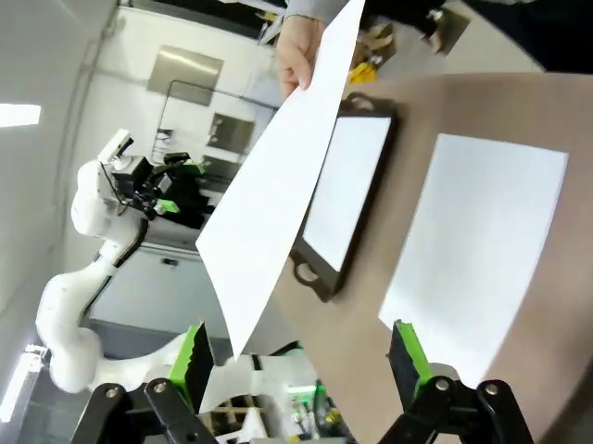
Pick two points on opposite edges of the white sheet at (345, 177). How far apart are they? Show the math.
Physical size: about 30.1 cm
Endpoints: (321, 257), (364, 118)
Apparent size = sqrt((364 - 321)^2 + (257 - 118)^2) = 145 px
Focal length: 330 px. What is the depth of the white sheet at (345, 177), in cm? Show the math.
Distance from the camera = focal length * physical size / apparent size = 330 * 30.1 / 145 = 68.5 cm
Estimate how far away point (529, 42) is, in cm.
39.7
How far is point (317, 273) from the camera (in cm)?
70.7
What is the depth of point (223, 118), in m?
3.733
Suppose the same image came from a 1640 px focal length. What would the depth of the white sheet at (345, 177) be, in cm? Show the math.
Distance from the camera = focal length * physical size / apparent size = 1640 * 30.1 / 145 = 340.4 cm
